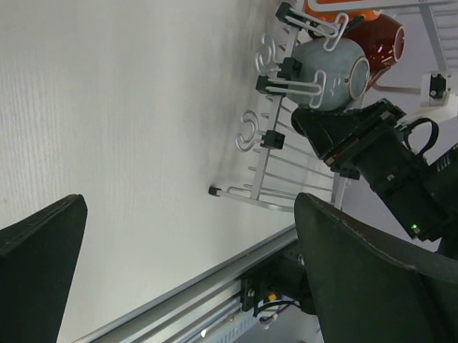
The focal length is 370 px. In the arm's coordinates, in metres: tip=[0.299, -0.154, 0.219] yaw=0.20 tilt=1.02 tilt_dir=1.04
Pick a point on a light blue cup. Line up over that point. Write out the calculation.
Light blue cup: pixel (345, 66)
Going straight down, the gripper lands at: (1, 150)
Offset right in the picture ~ 0.353 m
Offset up in the picture ~ 0.072 m
Picture right, in the arm's axes = (cos(yaw), sin(yaw)) = (cos(0.20), sin(0.20)) = (0.980, 0.199)
Picture up, in the arm's axes = (-sin(yaw), cos(yaw)) = (-0.199, 0.980)
Move = offset right * picture right + offset up * picture up = 0.353 * (0.980, 0.199) + 0.072 * (-0.199, 0.980) = (0.332, 0.141) m
Goal = tip + move = (0.299, -0.154) + (0.332, 0.141) = (0.631, -0.013) m
Length of the move = sqrt(0.332**2 + 0.141**2) = 0.361 m
Lined up before moving (within 0.02 m)? 0.361 >= 0.02, so no
